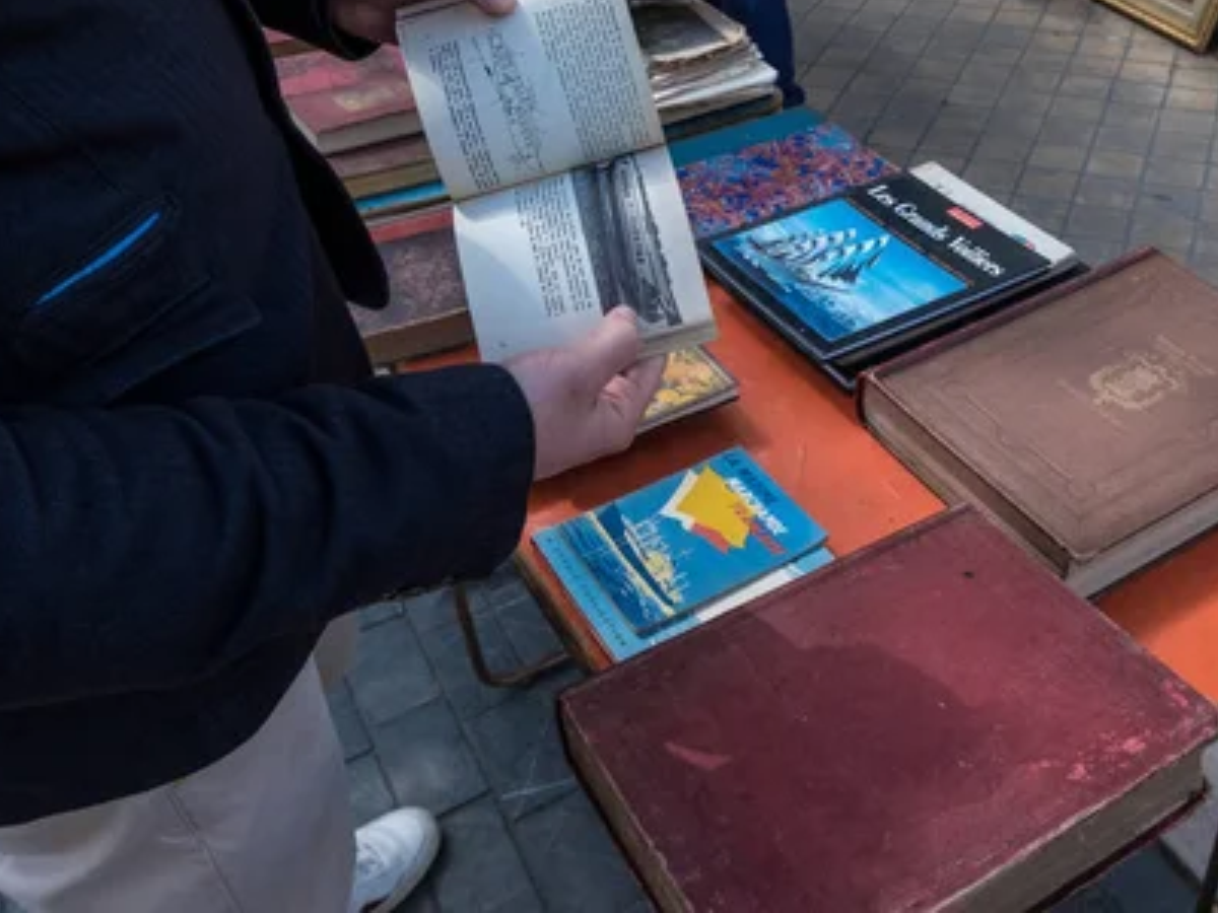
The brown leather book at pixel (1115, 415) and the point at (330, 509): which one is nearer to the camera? point at (330, 509)
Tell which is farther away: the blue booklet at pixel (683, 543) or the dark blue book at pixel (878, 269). dark blue book
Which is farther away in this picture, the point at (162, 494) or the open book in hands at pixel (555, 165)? open book in hands at pixel (555, 165)
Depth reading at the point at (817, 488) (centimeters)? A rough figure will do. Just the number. 97
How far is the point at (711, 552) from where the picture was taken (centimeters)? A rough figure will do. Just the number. 91
